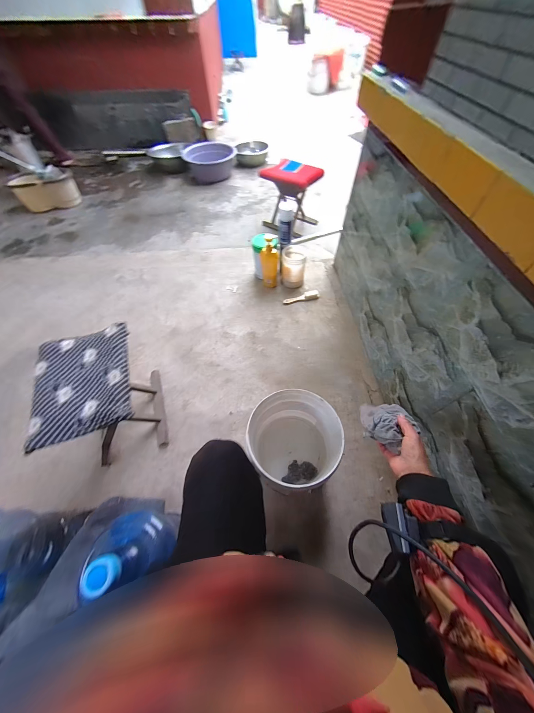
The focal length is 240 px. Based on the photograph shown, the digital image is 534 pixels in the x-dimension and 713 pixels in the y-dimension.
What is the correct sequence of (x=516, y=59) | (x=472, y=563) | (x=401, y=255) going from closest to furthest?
(x=472, y=563) → (x=516, y=59) → (x=401, y=255)

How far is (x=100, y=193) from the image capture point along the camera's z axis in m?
1.939

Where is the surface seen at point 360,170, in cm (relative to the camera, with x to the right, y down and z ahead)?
(36.6, -72.7, 95.3)

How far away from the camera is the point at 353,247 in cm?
109.4

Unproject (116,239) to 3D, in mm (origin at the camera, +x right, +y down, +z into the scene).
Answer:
(-1006, -783, 1629)

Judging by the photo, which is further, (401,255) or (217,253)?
(217,253)

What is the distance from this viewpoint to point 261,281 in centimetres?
133.0

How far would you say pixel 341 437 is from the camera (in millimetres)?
642

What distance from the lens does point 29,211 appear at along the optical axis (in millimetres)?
1828

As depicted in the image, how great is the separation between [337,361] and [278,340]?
0.281 metres

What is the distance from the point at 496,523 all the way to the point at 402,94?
1.027 metres

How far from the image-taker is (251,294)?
1.281m

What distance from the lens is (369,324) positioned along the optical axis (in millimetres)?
1023

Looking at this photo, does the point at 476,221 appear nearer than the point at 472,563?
No

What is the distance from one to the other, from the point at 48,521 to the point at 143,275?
1.163 meters

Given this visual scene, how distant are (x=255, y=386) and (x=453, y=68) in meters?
0.969

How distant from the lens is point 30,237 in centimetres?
164.4

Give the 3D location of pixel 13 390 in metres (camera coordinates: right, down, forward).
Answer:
(-1.010, 0.133, 0.968)

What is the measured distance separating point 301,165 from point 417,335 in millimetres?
1323

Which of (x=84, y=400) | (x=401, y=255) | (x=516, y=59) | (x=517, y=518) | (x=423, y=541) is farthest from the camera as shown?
(x=401, y=255)

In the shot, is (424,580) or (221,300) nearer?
(424,580)

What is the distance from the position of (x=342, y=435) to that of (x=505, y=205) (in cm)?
54.0

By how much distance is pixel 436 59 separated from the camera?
0.523 meters
